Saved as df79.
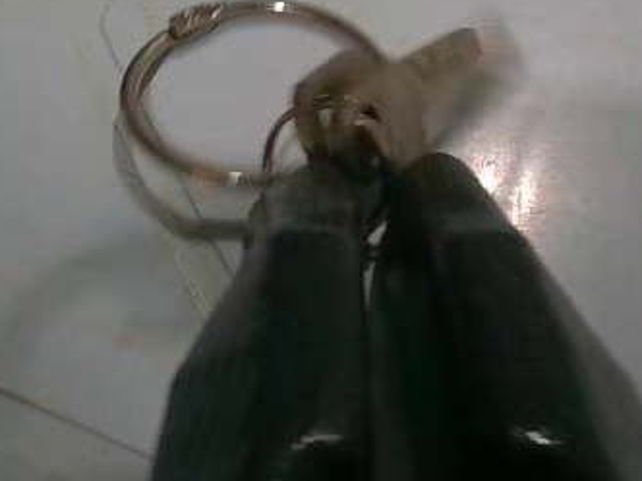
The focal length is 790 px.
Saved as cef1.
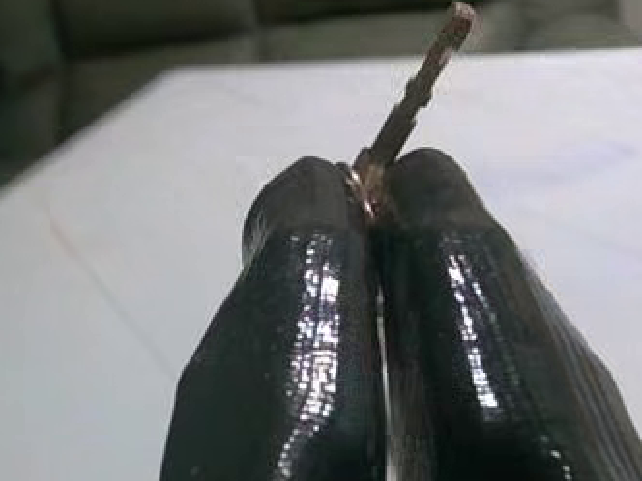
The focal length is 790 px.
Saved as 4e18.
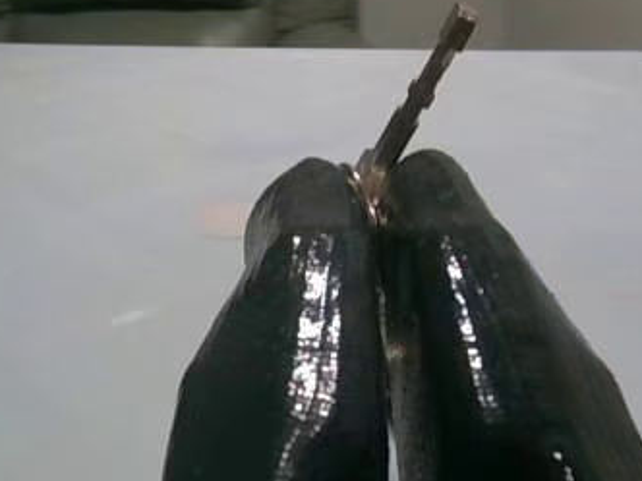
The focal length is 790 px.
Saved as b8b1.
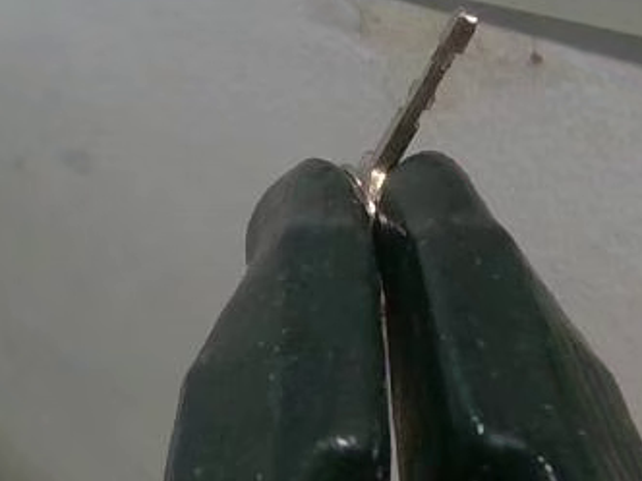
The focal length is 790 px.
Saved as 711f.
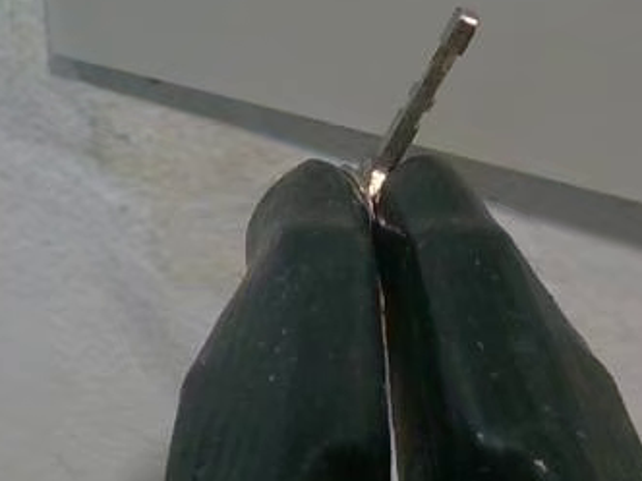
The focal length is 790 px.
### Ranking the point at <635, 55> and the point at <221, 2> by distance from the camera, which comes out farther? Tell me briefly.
The point at <221, 2> is further away.

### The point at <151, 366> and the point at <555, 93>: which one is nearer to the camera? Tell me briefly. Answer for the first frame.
The point at <151, 366> is in front.

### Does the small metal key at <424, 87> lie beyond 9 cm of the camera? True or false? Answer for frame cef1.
true

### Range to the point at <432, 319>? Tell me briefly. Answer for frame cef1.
I'd say 7 cm.

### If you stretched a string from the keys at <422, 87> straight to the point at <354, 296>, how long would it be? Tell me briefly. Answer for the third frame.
My estimate is 6 cm.

